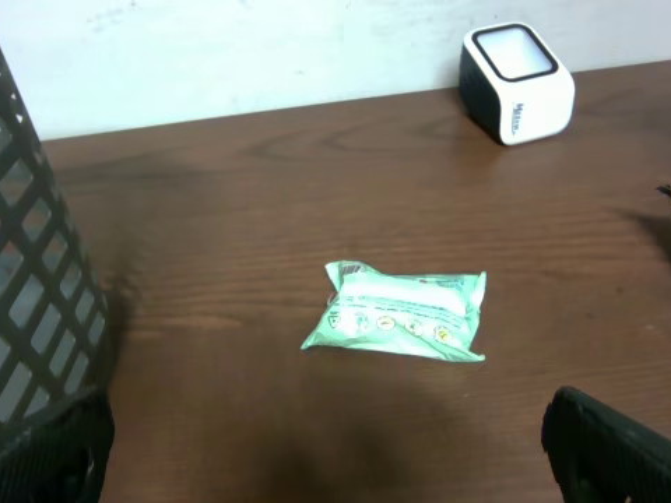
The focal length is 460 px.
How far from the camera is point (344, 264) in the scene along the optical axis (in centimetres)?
37.8

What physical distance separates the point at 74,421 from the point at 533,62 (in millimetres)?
525

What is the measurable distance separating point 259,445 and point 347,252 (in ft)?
0.580

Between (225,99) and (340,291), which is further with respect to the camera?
(225,99)

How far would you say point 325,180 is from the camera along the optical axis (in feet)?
1.557

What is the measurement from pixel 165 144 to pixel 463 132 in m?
0.357

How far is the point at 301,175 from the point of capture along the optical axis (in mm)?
484

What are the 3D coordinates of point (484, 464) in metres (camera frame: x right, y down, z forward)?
(0.086, 0.123, 0.262)

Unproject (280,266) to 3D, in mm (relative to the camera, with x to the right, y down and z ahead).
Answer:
(-48, 13, 389)

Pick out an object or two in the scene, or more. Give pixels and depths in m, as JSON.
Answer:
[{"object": "green packet", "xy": [399, 310], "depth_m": 0.319}]

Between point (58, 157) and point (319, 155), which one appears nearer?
point (319, 155)

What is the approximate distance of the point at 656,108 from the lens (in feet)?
1.739

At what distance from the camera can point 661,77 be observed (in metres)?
0.582

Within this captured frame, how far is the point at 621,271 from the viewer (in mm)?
357

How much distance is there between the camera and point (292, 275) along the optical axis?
38.0 cm

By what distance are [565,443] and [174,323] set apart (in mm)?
316

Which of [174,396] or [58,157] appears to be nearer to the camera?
[174,396]

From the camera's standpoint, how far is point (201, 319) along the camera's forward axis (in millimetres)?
353
